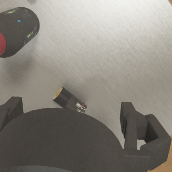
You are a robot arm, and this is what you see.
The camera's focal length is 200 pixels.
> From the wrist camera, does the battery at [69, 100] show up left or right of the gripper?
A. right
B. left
B
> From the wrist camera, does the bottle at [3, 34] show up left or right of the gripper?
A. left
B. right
A
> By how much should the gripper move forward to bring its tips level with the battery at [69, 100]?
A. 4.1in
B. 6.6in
A
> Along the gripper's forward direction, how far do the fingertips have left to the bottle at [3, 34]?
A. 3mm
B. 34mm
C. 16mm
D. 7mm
B
